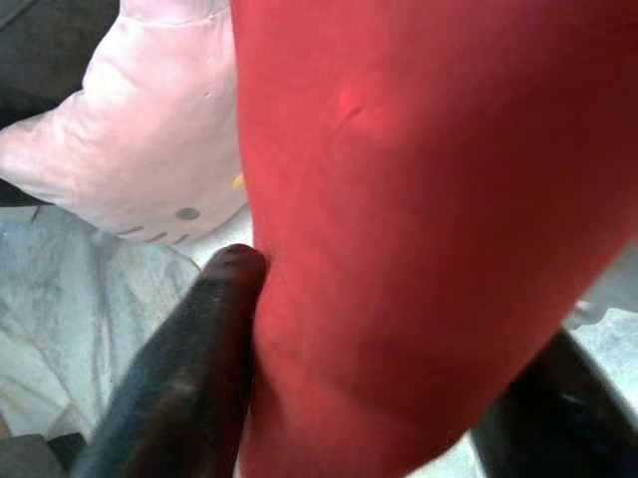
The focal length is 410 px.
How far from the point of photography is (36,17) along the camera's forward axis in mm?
431

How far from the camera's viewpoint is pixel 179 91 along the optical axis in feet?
1.588

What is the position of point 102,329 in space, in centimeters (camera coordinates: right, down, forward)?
(-47.1, 19.7, 86.7)

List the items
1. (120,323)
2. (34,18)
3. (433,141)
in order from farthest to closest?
(120,323), (34,18), (433,141)

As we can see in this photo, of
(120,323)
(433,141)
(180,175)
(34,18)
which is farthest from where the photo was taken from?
(120,323)

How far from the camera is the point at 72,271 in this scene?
2.943 ft

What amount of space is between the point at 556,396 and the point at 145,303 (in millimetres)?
870

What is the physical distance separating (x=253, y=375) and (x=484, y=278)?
1.61 inches

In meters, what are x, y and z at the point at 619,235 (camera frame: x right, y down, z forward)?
(0.045, 0.000, 0.061)

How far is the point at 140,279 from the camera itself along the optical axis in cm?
83.3

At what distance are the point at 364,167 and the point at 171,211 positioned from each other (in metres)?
0.594

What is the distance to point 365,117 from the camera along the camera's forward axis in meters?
0.066

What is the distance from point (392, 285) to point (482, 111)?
0.030 metres

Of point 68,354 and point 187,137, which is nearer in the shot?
point 187,137

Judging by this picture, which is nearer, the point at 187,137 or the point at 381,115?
the point at 381,115

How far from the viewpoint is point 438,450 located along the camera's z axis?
65 mm

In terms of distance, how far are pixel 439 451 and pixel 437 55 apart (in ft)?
0.201

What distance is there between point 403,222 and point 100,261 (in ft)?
3.097

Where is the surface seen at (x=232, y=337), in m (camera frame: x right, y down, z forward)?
(-0.014, 0.015, 0.062)

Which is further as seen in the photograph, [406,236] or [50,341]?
[50,341]

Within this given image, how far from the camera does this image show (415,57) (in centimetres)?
6.0

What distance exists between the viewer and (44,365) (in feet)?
3.030

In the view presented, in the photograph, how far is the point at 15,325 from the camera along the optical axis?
37.65 inches
